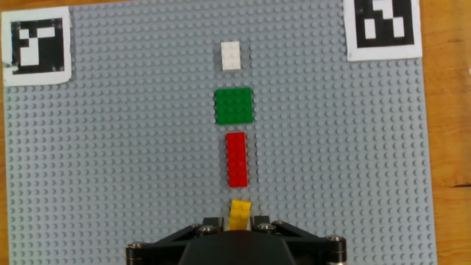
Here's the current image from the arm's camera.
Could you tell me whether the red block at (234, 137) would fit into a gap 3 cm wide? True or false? True
